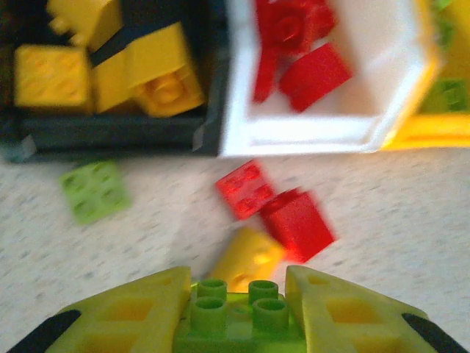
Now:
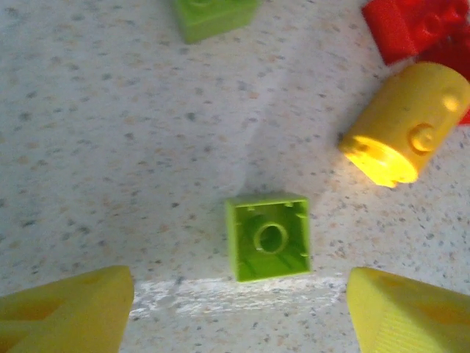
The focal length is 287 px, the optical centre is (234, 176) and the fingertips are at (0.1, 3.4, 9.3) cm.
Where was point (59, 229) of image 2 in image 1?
out of view
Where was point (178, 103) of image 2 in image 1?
[79, 267]
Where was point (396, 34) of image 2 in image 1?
[231, 206]
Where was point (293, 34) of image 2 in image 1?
[166, 208]
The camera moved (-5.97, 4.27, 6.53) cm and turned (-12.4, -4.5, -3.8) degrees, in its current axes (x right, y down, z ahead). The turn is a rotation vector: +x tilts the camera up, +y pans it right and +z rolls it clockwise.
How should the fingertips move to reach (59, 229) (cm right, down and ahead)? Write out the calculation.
In image 1: out of view, so can't triangulate
Depth by eye ≈ 12.0 cm
Right of the camera = (x - centre x) × depth / focal length = (59 - 234) × 12.0 / 287 = -7.3 cm
Down from the camera = (y - centre y) × depth / focal length = (229 - 176) × 12.0 / 287 = 2.2 cm
From the fingertips = (right, down, depth) - fingertips = (-7.3, 2.2, 12.0) - (0.1, 3.4, 9.3) = (-7.4, -1.2, 2.7) cm
Between the fingers? no
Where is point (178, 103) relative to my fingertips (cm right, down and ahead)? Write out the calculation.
In image 1: (79, 267)
Lens distortion: small
Without the rotation = (79, 267) rotated by (12.4, 4.5, 3.8) degrees = (109, 191)
Disparity in y = 191 - 103 = 88 px
Pixels from centre = 191 - 176 = 15 px
Depth = (focal length × move down - pixels from centre × move ahead) / disparity = (287 × 4.27 - 15 × 6.53) / 88 = (1225.49 - 97.95) / 88 = 1127.54 / 88 = 12.8 cm
Right of the camera = (x - centre x) × depth / focal length = (178 - 234) × 12.8 / 287 = -2.5 cm
Down from the camera = (y - centre y) × depth / focal length = (103 - 176) × 12.8 / 287 = -3.3 cm
From the fingertips = (right, down, depth) - fingertips = (-2.5, -3.3, 12.8) - (0.1, 3.4, 9.3) = (-2.6, -6.7, 3.5) cm
Between the fingers? no
